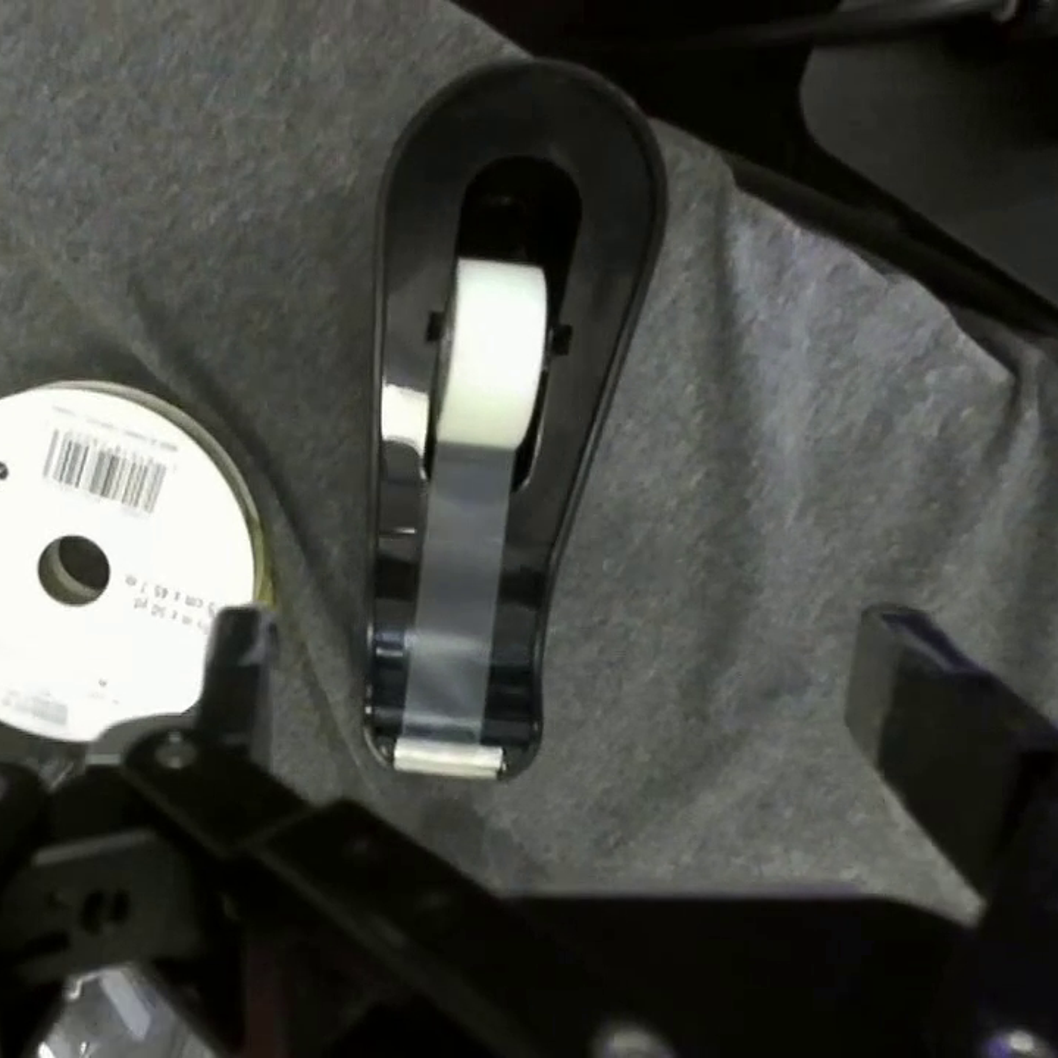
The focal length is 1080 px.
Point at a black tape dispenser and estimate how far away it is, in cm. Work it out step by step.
Pixel: (581, 397)
Opposite edges: (420, 774), (549, 64)
Size in pixels = √((549 - 420)² + (774 - 64)²) = 722 px
Actual size ≈ 16.6 cm
Distance = focal length × actual size / size in pixels = 1080 × 16.6 / 722 = 24.8 cm
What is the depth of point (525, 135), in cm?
24.3
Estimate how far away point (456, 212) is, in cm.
24.9
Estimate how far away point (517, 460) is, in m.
0.268
